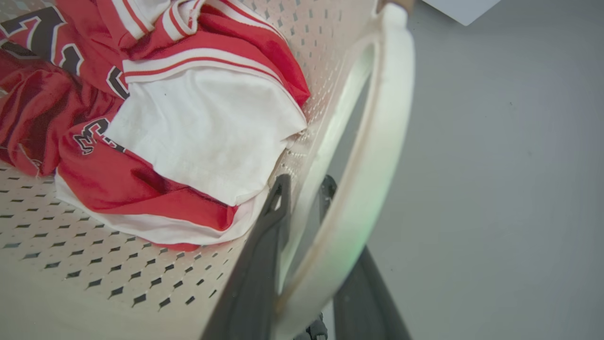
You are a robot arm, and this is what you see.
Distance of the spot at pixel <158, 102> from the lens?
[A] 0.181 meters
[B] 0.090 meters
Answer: A
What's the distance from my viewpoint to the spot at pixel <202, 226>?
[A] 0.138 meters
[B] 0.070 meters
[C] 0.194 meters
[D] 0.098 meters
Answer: C
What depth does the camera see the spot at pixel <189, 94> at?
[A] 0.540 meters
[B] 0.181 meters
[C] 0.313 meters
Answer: B
